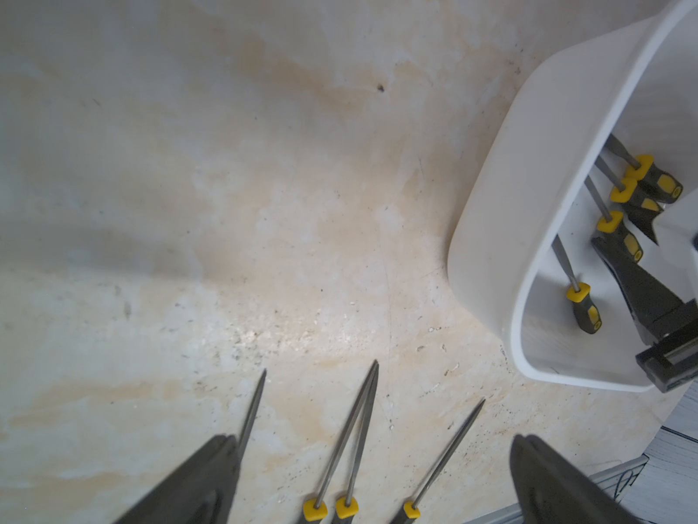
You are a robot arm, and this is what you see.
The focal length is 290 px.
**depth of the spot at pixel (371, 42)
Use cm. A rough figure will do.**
12 cm

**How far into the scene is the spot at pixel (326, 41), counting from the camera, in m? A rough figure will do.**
0.12 m

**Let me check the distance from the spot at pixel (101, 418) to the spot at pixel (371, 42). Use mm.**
193 mm

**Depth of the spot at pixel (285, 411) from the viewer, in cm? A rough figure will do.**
17 cm

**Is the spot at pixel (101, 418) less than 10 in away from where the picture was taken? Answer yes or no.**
yes

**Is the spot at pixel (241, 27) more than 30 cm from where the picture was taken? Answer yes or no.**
no

